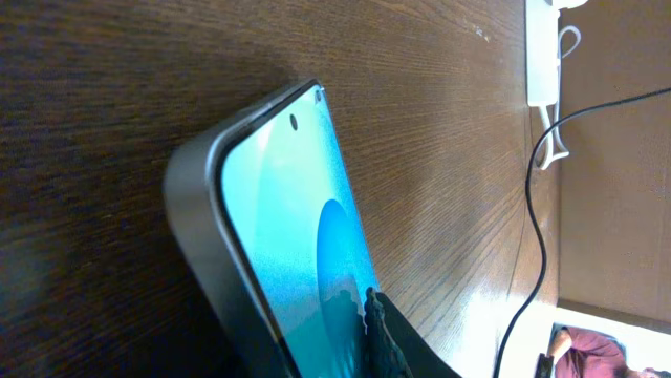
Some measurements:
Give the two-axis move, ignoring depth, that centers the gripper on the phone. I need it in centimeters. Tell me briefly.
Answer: 1.1cm left and 4.1cm up, then it's aligned.
